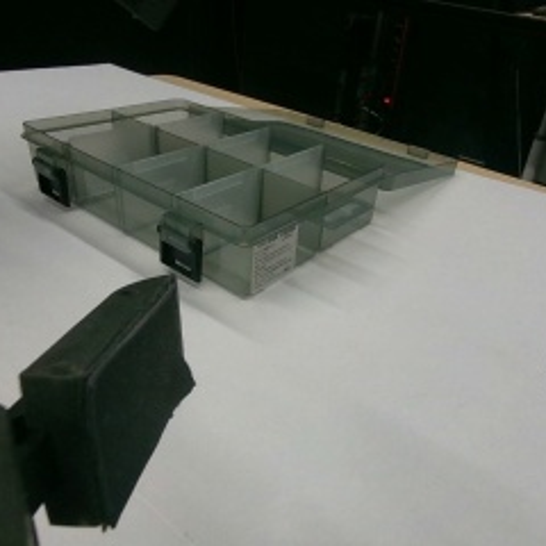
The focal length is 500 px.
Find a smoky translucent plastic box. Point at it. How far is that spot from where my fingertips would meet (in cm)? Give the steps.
Where the fingertips would meet: pixel (365, 301), depth: about 11.2 cm
Smoky translucent plastic box: pixel (237, 187), depth: about 27.7 cm
Forward = object depth - fingertip depth = 27.7 - 11.2 = 16.5 cm
Right of the fingertips: about -5.9 cm
Down from the fingertips: about -5.4 cm
Total distance = sqrt(forward^2 + right^2 + down^2) = sqrt(16.5^2 + (-5.9)^2 + (-5.4)^2) = 18.3 cm
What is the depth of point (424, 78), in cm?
177.6
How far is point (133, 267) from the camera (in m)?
0.26
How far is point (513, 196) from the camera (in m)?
0.41
